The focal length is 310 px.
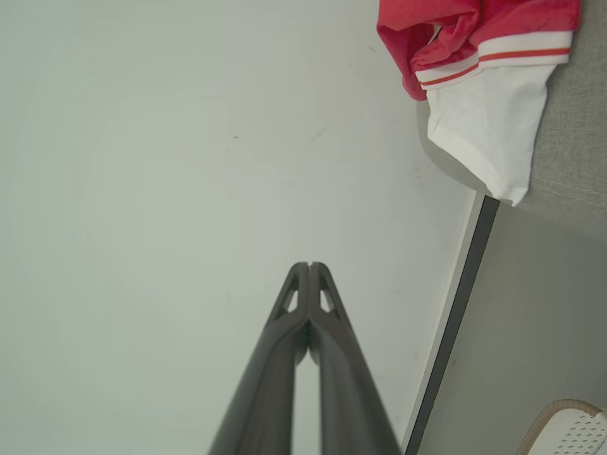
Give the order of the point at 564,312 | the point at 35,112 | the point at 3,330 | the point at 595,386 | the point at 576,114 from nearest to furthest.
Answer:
the point at 576,114, the point at 595,386, the point at 564,312, the point at 35,112, the point at 3,330

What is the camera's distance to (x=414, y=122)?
2.094 feet

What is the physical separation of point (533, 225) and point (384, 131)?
14.34 inches

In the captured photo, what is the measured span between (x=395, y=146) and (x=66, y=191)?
2.274 feet

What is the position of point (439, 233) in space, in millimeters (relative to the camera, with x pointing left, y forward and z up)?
(-316, 710, -14)

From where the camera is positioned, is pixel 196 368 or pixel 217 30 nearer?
pixel 217 30

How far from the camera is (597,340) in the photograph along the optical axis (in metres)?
0.449

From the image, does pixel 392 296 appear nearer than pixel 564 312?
No

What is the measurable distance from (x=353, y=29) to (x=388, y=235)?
414 mm

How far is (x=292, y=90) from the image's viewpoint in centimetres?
61.8

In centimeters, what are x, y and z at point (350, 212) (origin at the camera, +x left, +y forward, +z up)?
(-10.3, 68.8, 3.2)

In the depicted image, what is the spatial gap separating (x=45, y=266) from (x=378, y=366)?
0.851 meters

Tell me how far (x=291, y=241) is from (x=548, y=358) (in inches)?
22.03

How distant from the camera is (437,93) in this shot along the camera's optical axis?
0.292 meters

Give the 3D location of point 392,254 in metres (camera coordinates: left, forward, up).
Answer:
(-0.208, 0.719, -0.064)

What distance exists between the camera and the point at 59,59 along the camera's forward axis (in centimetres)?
58.8

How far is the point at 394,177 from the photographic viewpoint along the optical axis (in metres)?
0.670

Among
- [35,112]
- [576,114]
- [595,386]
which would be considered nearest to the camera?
[576,114]

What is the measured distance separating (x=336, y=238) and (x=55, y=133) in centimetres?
60.7

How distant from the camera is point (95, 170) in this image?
2.125ft

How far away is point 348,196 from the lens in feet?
2.225

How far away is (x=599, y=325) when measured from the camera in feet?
1.481

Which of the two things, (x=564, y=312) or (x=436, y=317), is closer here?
(x=564, y=312)
